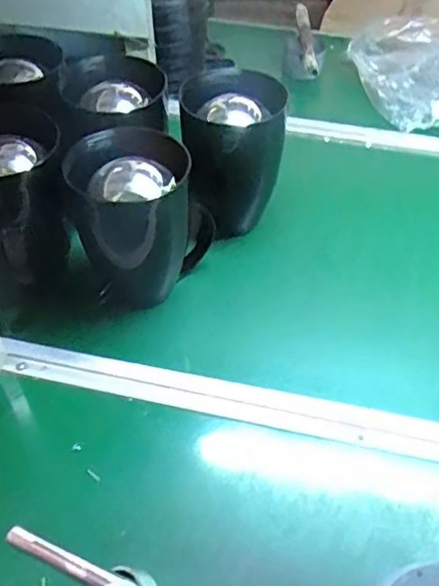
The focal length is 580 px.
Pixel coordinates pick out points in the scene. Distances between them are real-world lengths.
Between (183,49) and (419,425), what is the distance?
0.731m

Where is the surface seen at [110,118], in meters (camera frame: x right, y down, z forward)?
(-0.129, -0.204, 0.702)

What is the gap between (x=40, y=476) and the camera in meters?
0.579

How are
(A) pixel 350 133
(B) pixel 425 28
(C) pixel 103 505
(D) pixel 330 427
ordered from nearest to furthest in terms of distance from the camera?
(C) pixel 103 505 < (D) pixel 330 427 < (A) pixel 350 133 < (B) pixel 425 28

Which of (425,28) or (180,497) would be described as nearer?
(180,497)

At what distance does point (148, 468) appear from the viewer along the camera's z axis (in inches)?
22.97

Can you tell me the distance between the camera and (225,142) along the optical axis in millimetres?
701

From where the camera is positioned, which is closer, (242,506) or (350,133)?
(242,506)

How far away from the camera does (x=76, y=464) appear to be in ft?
1.917

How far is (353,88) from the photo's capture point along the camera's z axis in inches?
44.16

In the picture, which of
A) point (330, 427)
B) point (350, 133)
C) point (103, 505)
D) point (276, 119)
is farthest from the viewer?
point (350, 133)

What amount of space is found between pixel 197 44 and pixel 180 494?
2.544 ft

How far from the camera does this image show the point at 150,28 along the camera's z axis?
3.201 ft

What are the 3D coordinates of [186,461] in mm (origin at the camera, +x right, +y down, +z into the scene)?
(-33, 171, 588)

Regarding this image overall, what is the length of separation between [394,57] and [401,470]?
33.82 inches

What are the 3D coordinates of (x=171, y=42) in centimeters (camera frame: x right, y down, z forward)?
(-7.9, -41.6, 99.6)

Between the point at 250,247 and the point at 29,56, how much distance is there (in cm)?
39.3

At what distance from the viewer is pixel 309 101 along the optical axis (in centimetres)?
107.6

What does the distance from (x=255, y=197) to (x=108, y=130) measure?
0.696ft

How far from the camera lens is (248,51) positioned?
1.181m

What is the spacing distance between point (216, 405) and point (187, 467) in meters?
0.077

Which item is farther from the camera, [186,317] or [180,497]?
[186,317]

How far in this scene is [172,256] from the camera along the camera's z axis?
72.2 cm
